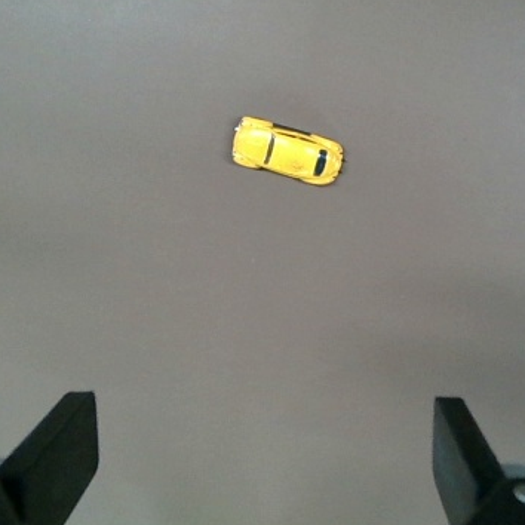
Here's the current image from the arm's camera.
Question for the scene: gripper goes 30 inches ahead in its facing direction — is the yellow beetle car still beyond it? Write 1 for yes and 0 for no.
0
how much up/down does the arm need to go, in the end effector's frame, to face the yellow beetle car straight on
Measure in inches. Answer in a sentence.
Moving 2.5 inches up aligns it.
